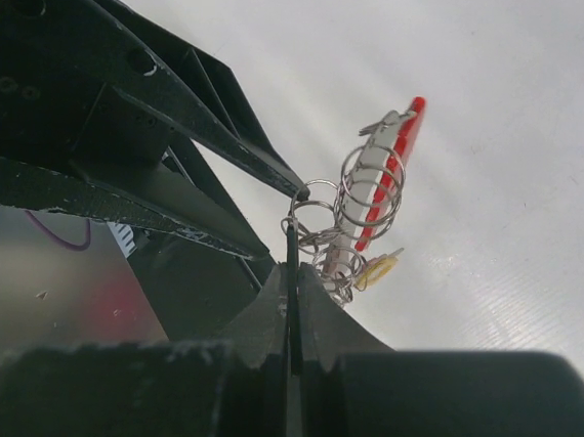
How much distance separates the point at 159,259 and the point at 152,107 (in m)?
0.383

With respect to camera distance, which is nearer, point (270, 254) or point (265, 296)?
point (265, 296)

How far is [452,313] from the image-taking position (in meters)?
0.365

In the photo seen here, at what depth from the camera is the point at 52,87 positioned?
142 mm

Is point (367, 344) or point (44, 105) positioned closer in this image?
point (367, 344)

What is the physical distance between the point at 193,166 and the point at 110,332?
0.238 meters

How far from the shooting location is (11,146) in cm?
13.7

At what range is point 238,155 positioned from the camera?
15.4cm

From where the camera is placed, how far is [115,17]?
13.1 cm

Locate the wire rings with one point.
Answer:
[370, 189]

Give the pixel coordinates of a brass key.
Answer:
[376, 271]

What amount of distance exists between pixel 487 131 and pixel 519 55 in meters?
0.077

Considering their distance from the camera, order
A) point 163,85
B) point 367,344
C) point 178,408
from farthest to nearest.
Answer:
point 163,85 > point 367,344 > point 178,408

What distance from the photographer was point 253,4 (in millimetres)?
501

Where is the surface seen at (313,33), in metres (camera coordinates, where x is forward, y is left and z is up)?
(0.462, -0.024, 0.214)

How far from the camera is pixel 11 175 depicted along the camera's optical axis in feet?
0.448

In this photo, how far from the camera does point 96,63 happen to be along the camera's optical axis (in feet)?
0.420

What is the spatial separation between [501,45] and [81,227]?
0.555m

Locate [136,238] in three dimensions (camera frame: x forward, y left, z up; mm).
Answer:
(512, 198, -26)
